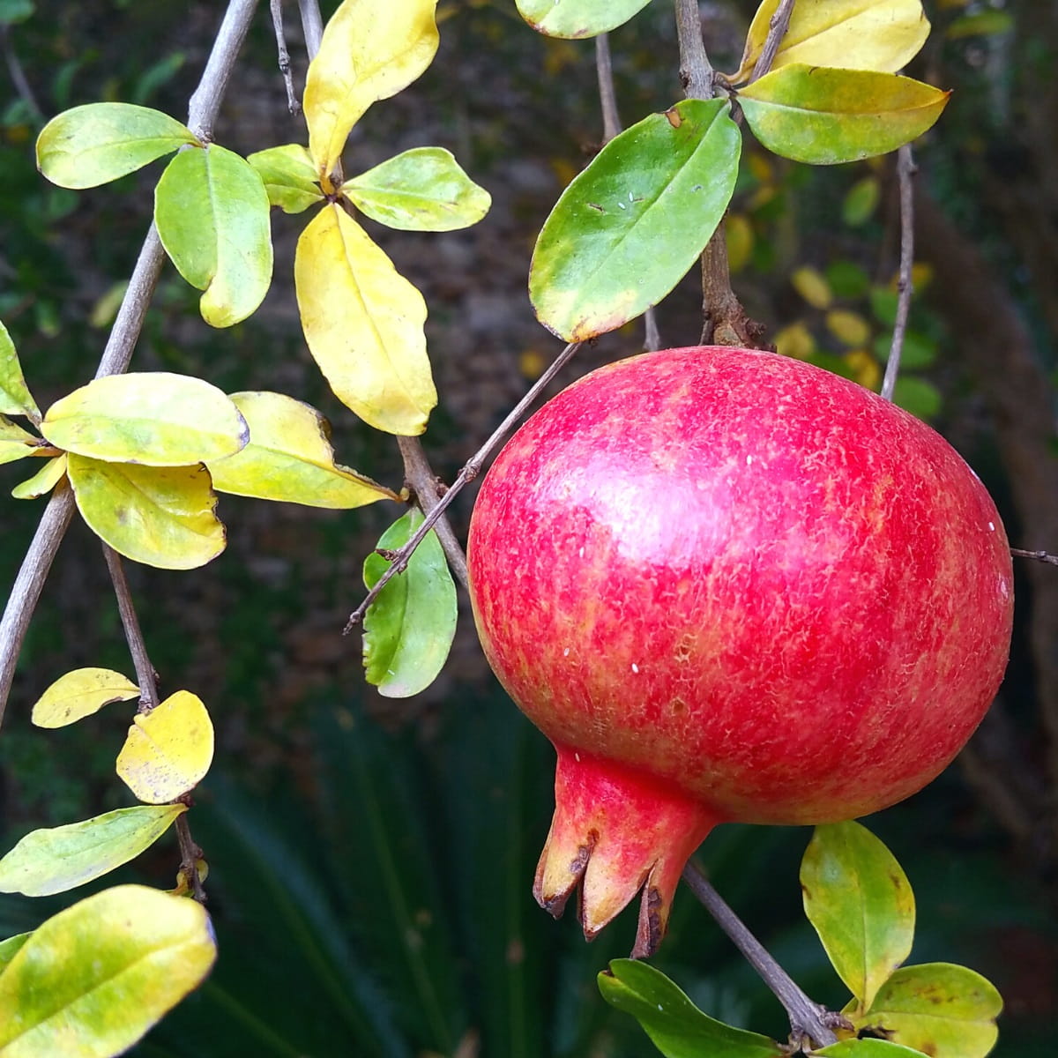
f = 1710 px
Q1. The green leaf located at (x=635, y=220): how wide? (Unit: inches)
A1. 0.9 inches.

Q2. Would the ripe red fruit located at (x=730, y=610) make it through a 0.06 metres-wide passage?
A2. No.

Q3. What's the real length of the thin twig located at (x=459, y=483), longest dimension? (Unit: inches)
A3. 2.4 inches.

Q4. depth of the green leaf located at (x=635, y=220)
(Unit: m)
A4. 0.275 metres.

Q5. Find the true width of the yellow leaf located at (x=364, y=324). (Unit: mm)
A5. 21 millimetres.

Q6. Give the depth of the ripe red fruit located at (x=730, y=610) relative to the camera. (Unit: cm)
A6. 25.3 centimetres.

